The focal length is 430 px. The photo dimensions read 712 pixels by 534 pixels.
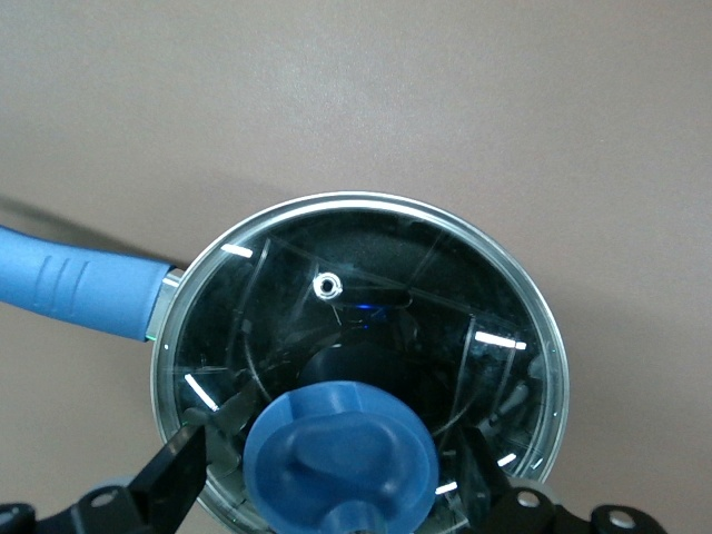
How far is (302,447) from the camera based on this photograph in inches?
5.53

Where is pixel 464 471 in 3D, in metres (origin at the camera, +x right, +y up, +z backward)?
(0.033, -0.063, -0.136)

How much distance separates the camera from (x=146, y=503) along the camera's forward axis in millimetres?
112

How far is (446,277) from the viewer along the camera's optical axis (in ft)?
0.56

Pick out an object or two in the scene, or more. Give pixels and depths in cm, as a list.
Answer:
- blue knob [339,456]: 14.1 cm

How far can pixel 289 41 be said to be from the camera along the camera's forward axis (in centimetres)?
23.0

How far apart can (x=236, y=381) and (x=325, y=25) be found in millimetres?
186

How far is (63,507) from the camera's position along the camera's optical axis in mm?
299

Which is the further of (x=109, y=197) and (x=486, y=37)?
(x=109, y=197)

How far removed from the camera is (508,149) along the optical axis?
0.23 metres

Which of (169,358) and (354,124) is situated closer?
(169,358)

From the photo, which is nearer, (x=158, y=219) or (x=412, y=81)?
(x=412, y=81)

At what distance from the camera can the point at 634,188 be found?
0.23 m

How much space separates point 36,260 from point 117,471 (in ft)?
0.57

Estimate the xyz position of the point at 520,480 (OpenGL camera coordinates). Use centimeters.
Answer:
(4.3, -5.6, -11.4)

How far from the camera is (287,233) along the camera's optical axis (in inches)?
6.61

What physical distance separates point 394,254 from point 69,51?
0.729 feet

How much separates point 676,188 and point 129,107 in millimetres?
308
